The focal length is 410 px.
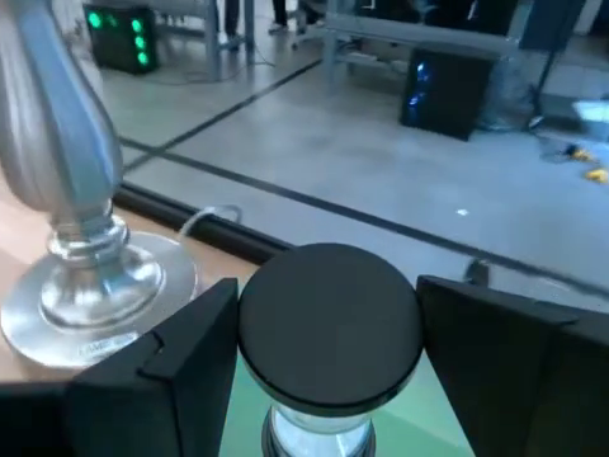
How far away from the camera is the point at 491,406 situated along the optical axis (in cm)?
7.3

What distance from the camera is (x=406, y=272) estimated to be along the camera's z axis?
5.388 feet

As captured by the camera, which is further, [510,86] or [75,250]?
[510,86]

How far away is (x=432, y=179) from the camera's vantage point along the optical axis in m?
2.224

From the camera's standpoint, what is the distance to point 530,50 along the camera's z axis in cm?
276.2

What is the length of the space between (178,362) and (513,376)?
5.3 cm

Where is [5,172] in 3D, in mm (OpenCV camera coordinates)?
(-154, -29, 207)

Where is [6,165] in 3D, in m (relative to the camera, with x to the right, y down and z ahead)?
(-0.150, -0.032, 0.203)

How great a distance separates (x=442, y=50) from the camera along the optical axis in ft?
8.055

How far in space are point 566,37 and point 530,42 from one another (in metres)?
0.374

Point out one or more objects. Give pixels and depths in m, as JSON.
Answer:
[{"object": "black-capped hourglass", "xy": [326, 316], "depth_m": 0.101}]

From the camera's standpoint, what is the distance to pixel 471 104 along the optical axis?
8.216ft

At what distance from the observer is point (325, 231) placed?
5.953 feet

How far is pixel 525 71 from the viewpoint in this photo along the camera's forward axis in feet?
9.497

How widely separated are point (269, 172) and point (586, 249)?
1518mm

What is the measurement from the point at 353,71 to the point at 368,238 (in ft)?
7.710

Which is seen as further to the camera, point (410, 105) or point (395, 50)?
point (395, 50)

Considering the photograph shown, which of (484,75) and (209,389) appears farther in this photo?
(484,75)
